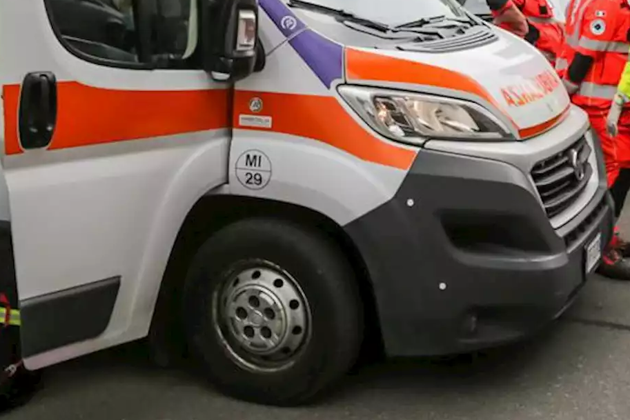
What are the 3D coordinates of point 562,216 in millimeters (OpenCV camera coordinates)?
(967, 27, 3965)

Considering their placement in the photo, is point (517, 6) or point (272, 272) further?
point (517, 6)

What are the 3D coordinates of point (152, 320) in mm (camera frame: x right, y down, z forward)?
(-665, 451, 4074)

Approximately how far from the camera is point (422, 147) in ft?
11.8

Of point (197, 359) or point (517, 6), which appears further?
point (517, 6)

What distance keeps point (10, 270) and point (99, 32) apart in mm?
913

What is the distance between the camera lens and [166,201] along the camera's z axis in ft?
12.3

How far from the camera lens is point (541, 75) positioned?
14.2 feet

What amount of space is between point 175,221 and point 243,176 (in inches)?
12.4

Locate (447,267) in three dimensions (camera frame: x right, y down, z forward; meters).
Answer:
(0.47, 0.21, 3.62)

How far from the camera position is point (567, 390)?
4081 millimetres

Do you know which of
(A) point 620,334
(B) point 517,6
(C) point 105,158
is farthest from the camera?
(B) point 517,6

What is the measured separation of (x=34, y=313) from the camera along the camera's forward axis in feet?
11.3

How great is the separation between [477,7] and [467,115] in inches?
184

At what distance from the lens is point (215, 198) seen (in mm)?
3875

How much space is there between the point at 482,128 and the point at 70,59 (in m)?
1.51

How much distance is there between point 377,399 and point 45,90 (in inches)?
70.5

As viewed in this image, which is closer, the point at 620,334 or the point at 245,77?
the point at 245,77

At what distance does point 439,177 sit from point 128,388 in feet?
5.29

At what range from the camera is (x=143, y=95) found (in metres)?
3.63

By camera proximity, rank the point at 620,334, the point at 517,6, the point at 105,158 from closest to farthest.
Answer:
the point at 105,158 → the point at 620,334 → the point at 517,6

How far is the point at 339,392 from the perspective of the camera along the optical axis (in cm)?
410

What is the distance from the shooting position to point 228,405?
399cm
